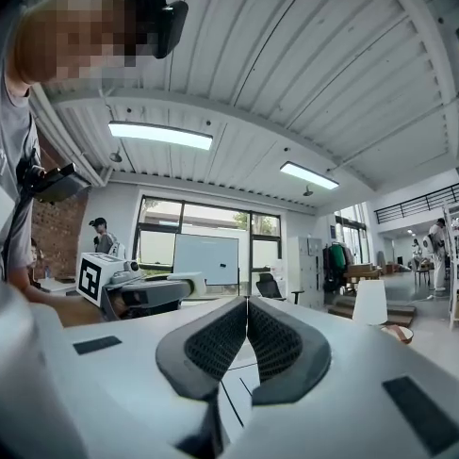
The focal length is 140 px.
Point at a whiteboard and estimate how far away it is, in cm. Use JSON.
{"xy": [212, 255], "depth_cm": 253.7}
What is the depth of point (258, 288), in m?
2.350
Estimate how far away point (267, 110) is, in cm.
135.9
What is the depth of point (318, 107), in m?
1.234
